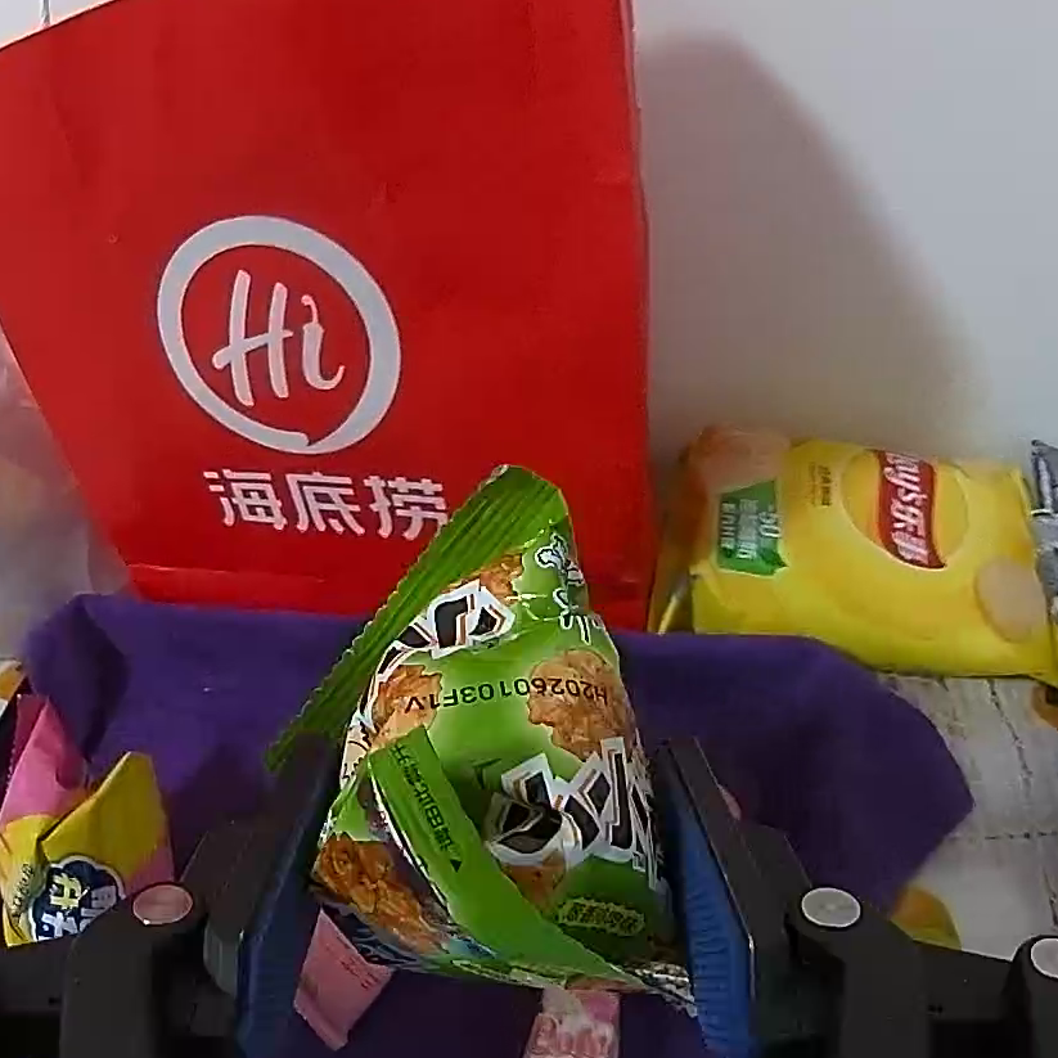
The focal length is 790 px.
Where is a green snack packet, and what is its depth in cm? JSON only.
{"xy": [491, 836], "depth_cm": 8.6}
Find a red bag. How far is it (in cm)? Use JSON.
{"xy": [305, 221], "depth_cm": 19.9}
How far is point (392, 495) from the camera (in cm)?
26.3
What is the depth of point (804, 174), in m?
0.28
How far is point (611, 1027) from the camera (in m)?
0.19
